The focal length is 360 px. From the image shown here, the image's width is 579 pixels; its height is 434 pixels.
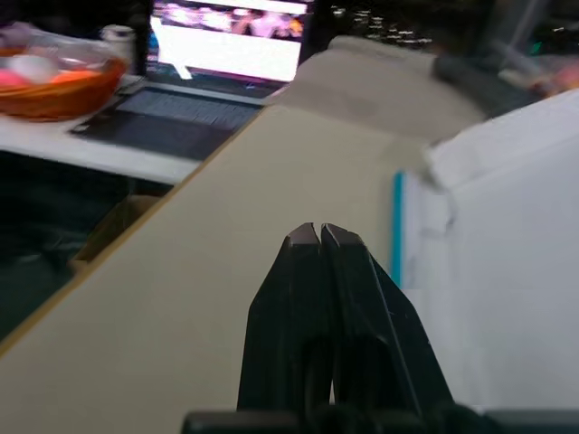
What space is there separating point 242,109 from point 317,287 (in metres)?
0.69

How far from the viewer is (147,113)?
26.32 inches

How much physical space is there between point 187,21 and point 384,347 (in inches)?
31.37

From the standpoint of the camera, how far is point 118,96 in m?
0.72

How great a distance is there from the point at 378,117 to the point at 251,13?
0.47 m

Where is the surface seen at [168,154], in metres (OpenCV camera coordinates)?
(-0.187, -0.100, 0.550)

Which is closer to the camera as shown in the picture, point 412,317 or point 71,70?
point 412,317

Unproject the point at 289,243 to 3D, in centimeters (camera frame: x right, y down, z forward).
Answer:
(0.0, 0.6, 8.0)

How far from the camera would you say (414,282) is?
187 millimetres

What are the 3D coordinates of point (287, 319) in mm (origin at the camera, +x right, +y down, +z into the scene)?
(0, 18, 62)

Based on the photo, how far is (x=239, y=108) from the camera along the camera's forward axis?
0.71 metres

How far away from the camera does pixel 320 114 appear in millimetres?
362

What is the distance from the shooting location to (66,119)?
62.0 centimetres

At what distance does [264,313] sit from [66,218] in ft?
3.09

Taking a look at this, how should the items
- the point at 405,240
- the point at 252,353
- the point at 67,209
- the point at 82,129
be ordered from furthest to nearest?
the point at 67,209
the point at 82,129
the point at 405,240
the point at 252,353

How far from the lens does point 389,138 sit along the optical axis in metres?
0.32

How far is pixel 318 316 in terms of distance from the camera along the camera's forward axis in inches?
2.46

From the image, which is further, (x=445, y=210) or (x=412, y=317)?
(x=445, y=210)

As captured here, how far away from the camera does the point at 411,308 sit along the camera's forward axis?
66mm

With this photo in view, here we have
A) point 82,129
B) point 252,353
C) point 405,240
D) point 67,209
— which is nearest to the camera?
point 252,353

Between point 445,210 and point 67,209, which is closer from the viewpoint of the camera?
point 445,210

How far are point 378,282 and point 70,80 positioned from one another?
685 mm

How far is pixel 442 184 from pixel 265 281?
0.22 metres
